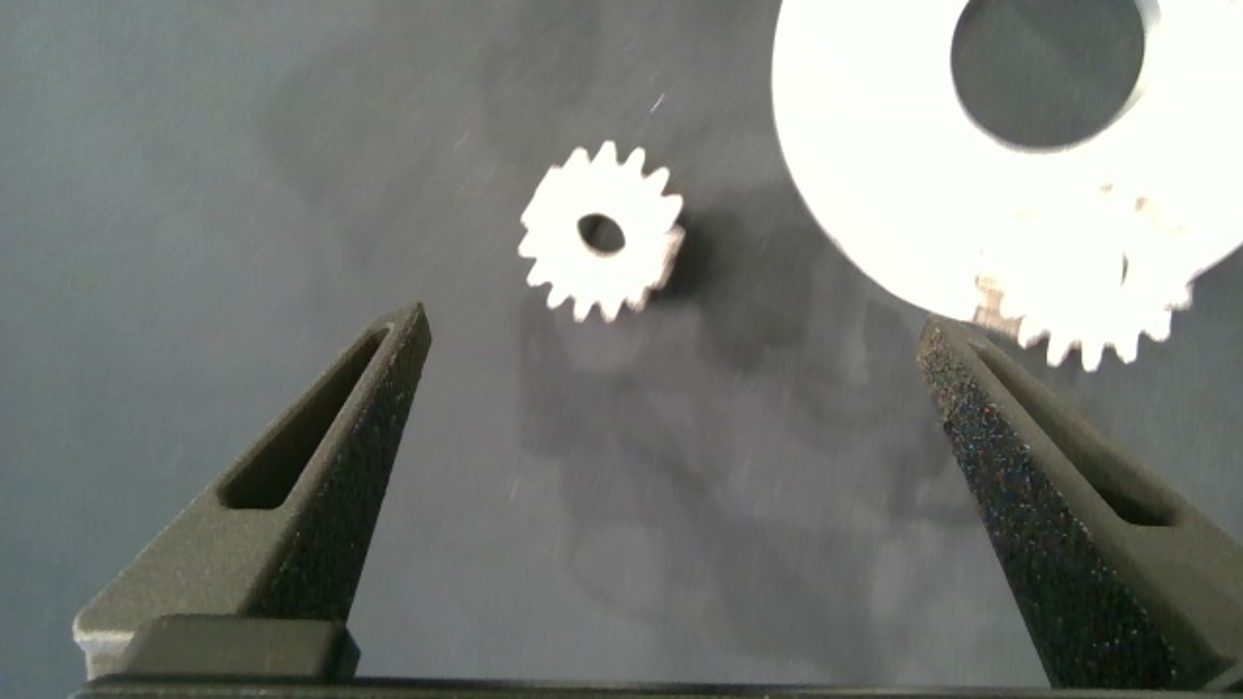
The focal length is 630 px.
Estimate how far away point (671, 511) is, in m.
0.206
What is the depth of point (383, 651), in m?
0.230
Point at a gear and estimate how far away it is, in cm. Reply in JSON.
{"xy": [589, 187], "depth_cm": 16.6}
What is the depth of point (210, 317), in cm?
21.4
